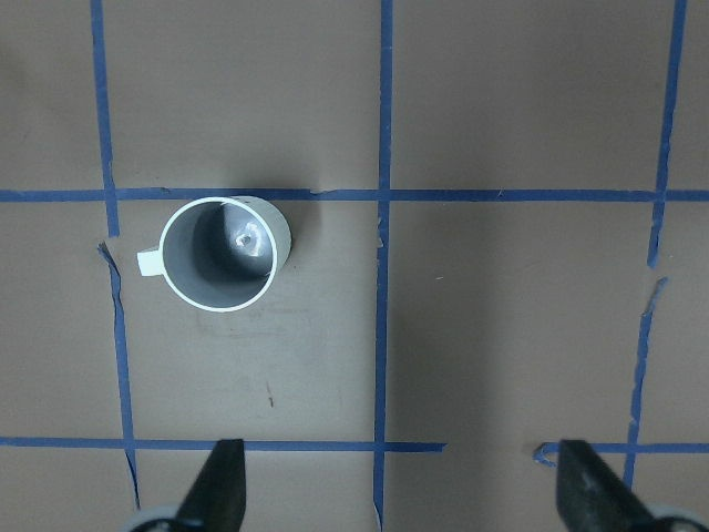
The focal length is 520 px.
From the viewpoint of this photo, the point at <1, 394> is 48.2 centimeters away.
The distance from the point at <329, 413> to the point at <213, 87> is 30.7 centimeters.
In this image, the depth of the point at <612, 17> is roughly 41.9 centimeters.
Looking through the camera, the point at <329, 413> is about 48.6 centimeters away.
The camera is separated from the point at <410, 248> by 45.7 centimeters.
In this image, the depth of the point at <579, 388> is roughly 48.1 centimeters.
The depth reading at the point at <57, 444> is 49.2 centimeters.
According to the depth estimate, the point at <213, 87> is 43.2 centimeters from the camera.
